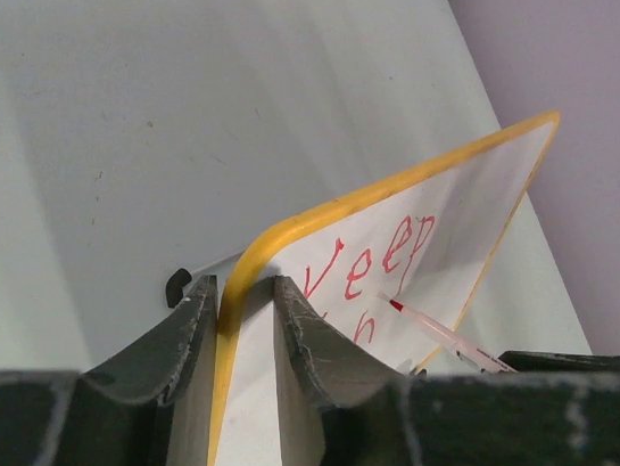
[request] Range to the surface at x=476, y=75?
[reply] The distance between the camera and the surface at x=476, y=75 comes out to 742 mm.
[request] From where the camera stands, is the surface at x=212, y=237 or the surface at x=559, y=51 closer?
[reply] Of the surface at x=212, y=237 and the surface at x=559, y=51, the shallower in depth is the surface at x=212, y=237.
[request] How much further away from here is the surface at x=195, y=170 than the surface at x=77, y=117?
[reply] Relative to the camera, the surface at x=195, y=170 is deeper than the surface at x=77, y=117 by 51 mm.
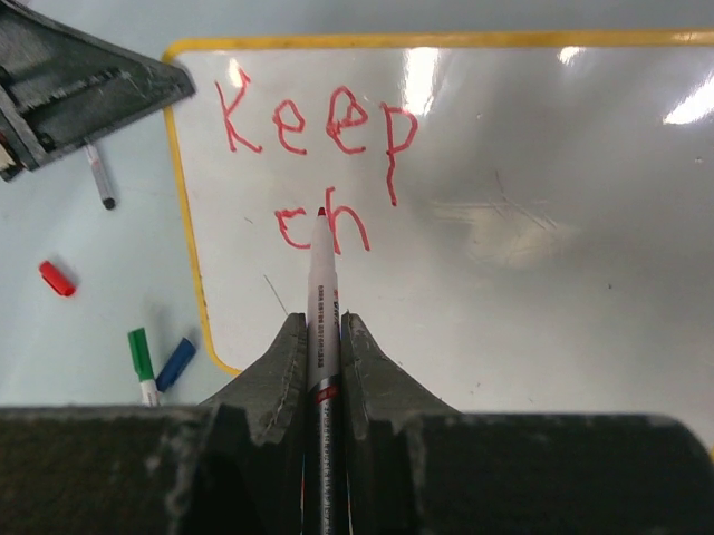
[request] Range to the surface at x=517, y=100?
[reply] The distance between the camera and the surface at x=517, y=100 comes out to 212 mm.
[request] From where the camera stands, is the surface at x=94, y=97 or the surface at x=248, y=269 closer?
[reply] Of the surface at x=94, y=97 and the surface at x=248, y=269, the shallower in depth is the surface at x=94, y=97.
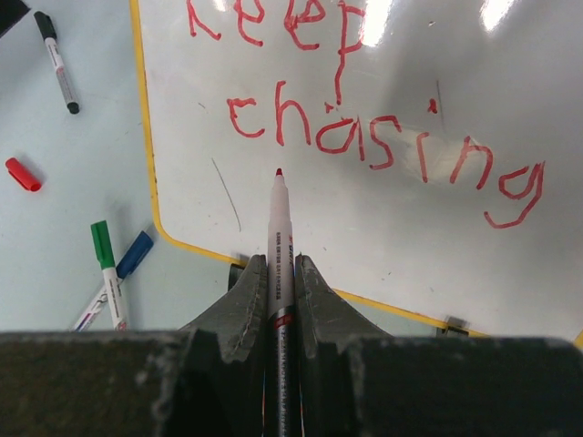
[request] Range to the surface at x=296, y=286?
[reply] The distance between the camera and the surface at x=296, y=286 comes out to 118 mm.
[request] From where the camera stands, is the surface at x=234, y=306 or the surface at x=500, y=307 closer?
[reply] Of the surface at x=234, y=306 and the surface at x=500, y=307, the shallower in depth is the surface at x=234, y=306.
